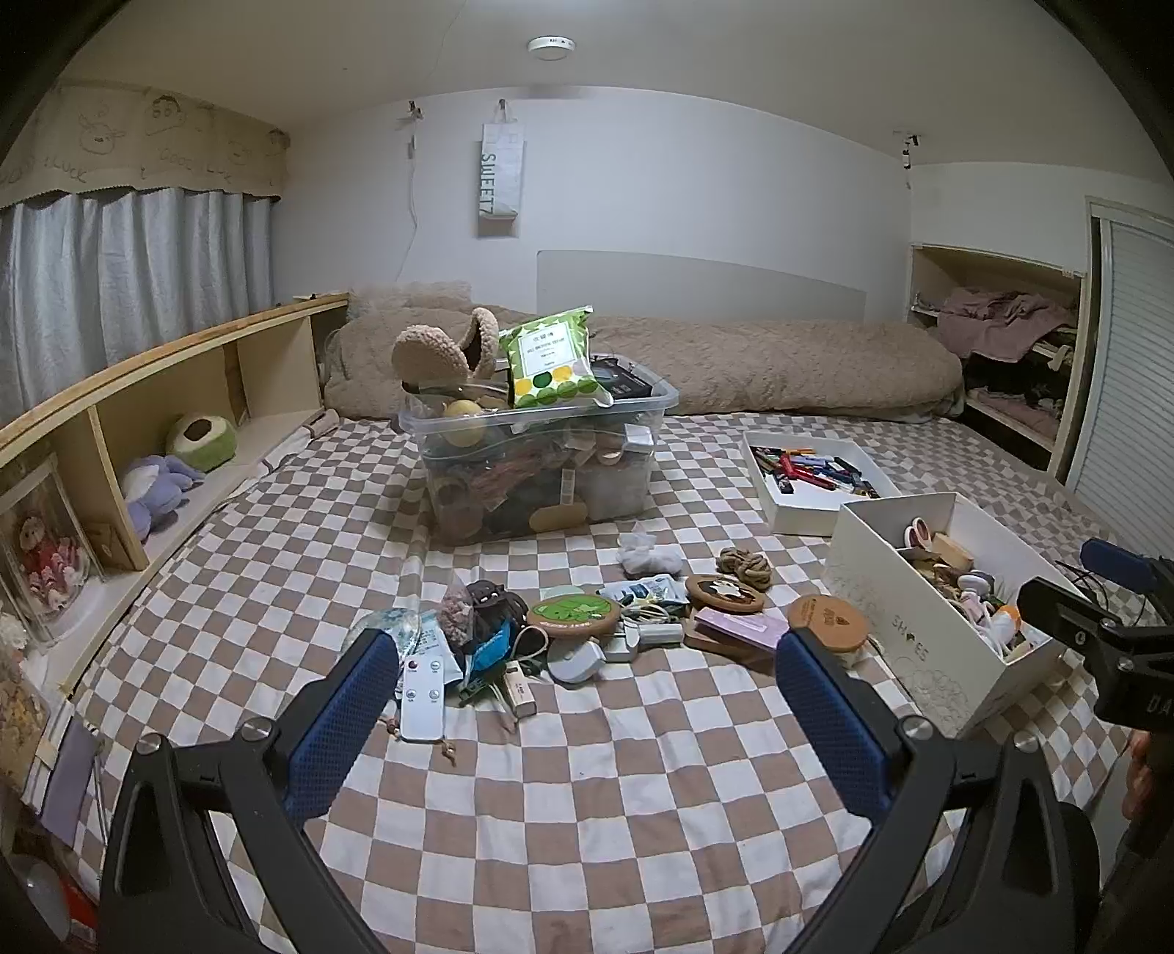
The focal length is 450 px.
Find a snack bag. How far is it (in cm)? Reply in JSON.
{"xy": [548, 356], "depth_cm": 56.1}
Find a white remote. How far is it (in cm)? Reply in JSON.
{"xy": [422, 710], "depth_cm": 34.9}
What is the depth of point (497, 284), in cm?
121.6
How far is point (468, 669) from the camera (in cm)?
39.9
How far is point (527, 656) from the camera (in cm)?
41.3
